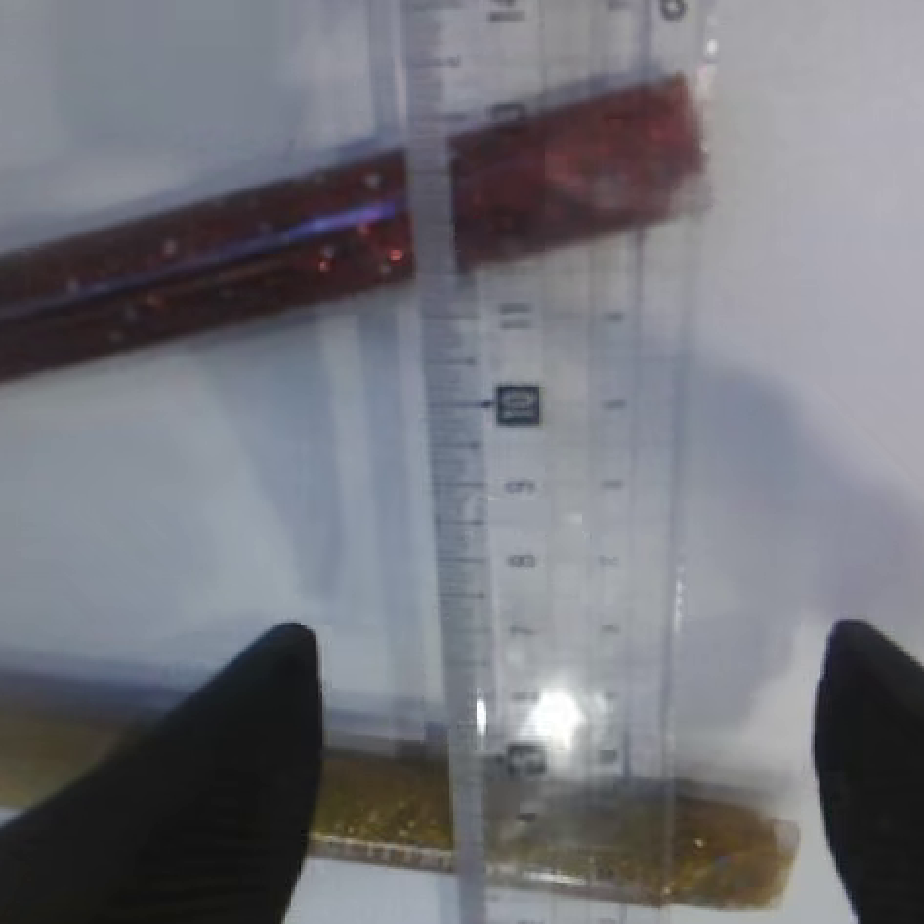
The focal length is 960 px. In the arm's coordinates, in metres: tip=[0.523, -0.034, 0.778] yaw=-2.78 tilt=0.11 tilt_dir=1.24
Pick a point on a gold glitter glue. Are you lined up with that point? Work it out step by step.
Gold glitter glue: at (723, 852)
Where the gripper would land: (572, 669)
Gap right in the image ≈ 0.022 m
Gap up in the image ≈ -0.033 m
Image right, in the arm's axes = (cos(yaw), sin(yaw)) = (cos(-2.78), sin(-2.78)) = (-0.935, -0.354)
Image up, in the arm's axes = (-sin(yaw), cos(yaw)) = (0.354, -0.935)
Move = gap right * image right + gap up * image up = 0.022 * (-0.935, -0.354) + (-0.033) * (0.354, -0.935) = (-0.032, 0.023) m
Target = tip + move = (0.523, -0.034) + (-0.032, 0.023) = (0.491, -0.011) m
Length of the move = sqrt((-0.032)^2 + 0.023^2) = 0.039 m
Lined up (within 0.02 m)? 0.039 >= 0.02, so no
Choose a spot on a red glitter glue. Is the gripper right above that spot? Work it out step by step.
Red glitter glue: at (319, 223)
Where the gripper would land: (572, 669)
Gap right in the image ≈ -0.027 m
Gap up in the image ≈ 0.057 m
Image right, in the arm's axes = (cos(yaw), sin(yaw)) = (cos(-2.78), sin(-2.78)) = (-0.935, -0.354)
Image up, in the arm's axes = (-sin(yaw), cos(yaw)) = (0.354, -0.935)
Move = gap right * image right + gap up * image up = -0.027 * (-0.935, -0.354) + 0.057 * (0.354, -0.935) = (0.045, -0.044) m
Target = tip + move = (0.523, -0.034) + (0.045, -0.044) = (0.568, -0.078) m
Length of the move = sqrt(0.045^2 + (-0.044)^2) = 0.063 m
Lined up (within 0.02 m)? 0.063 >= 0.02, so no
